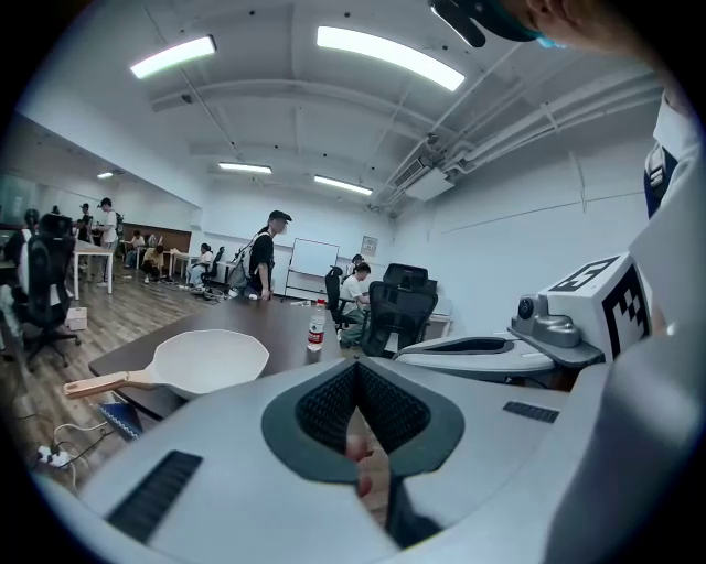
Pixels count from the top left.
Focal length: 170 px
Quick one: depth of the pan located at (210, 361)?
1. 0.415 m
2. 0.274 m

1. 0.415 m

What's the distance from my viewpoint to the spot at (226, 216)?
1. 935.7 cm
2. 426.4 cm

2. 426.4 cm

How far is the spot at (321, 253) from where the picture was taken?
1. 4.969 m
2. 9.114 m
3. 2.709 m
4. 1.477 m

1. 4.969 m

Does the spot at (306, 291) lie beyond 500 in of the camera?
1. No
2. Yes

1. No

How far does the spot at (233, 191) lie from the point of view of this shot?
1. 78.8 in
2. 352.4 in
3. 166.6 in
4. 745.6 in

3. 166.6 in

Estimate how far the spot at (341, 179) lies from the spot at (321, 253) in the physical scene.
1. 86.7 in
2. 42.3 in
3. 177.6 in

1. 86.7 in

